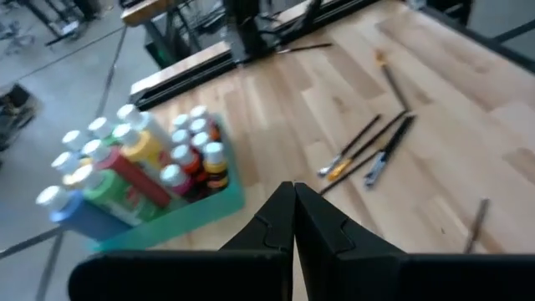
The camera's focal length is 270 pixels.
Query: Jaw opening for the white cap seen at 53,197 (cm)? Roughly is fine. Return JSON.
Result: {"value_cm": 4}
Query: What's the as-the-crow-flies distance from the pink paint bottle seen at 175,179 to the white cap seen at 53,197 (cm)? Roughly is fine. Return JSON.
Result: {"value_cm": 15}
